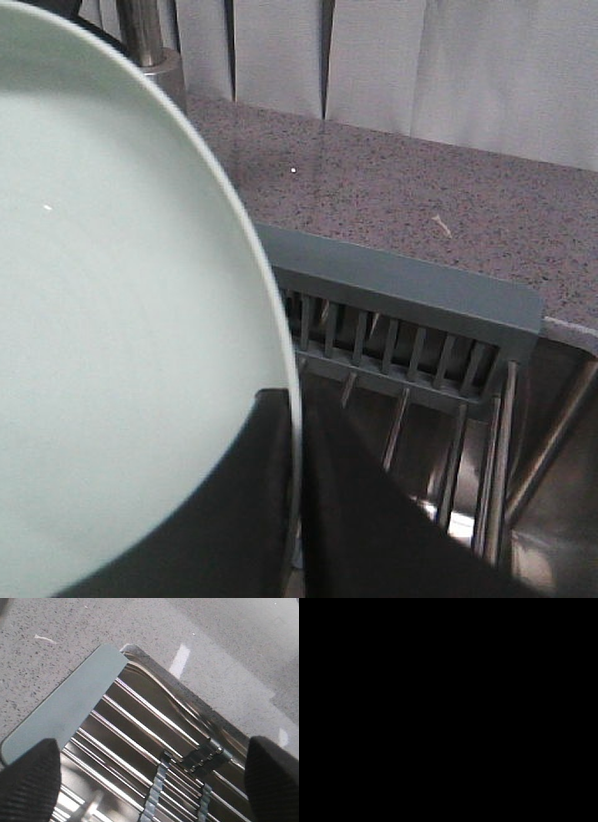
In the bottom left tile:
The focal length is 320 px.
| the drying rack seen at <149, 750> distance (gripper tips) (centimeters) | 29 |
